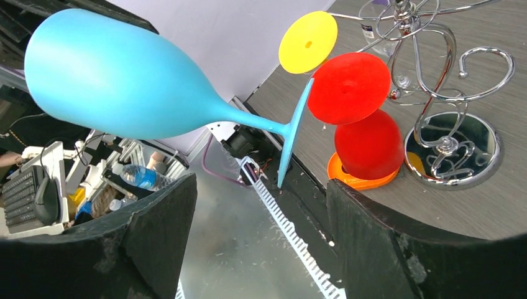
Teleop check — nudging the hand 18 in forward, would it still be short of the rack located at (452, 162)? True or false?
false
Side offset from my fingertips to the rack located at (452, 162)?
right: 12.6 in
